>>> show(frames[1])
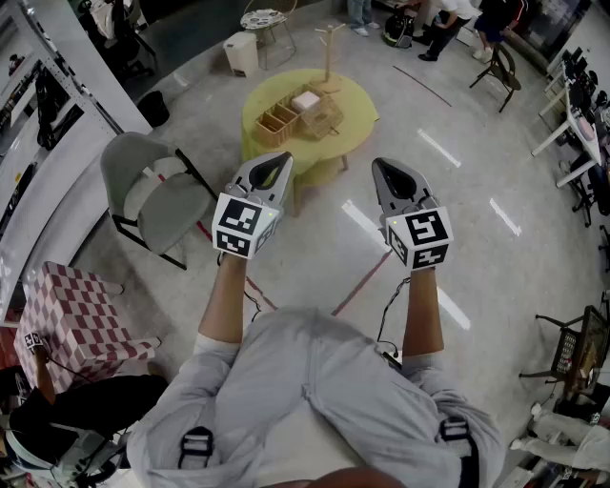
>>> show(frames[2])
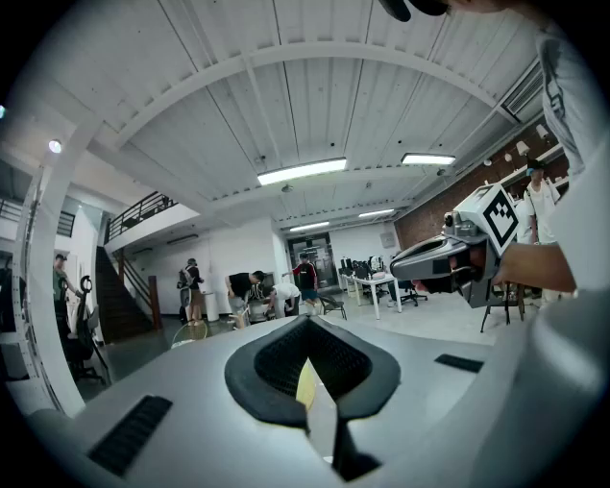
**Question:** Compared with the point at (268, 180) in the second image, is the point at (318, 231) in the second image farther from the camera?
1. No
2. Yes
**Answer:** 2

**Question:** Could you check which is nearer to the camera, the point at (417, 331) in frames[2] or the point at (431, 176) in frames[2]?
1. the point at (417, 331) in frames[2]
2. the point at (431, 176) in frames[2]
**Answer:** 1

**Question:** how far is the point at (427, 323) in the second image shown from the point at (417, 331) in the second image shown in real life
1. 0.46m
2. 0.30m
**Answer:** 2

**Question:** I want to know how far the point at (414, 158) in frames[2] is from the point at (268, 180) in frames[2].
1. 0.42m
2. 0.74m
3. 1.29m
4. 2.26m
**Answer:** 4

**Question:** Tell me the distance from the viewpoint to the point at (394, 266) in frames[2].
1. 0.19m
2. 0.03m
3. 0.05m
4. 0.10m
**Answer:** 1

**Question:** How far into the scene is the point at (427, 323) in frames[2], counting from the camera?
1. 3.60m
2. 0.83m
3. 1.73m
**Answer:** 3

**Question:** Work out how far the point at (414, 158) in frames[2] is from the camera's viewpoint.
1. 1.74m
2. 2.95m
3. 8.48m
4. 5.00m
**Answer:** 1

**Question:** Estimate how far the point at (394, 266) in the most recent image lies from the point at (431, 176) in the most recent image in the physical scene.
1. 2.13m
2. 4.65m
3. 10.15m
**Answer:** 2

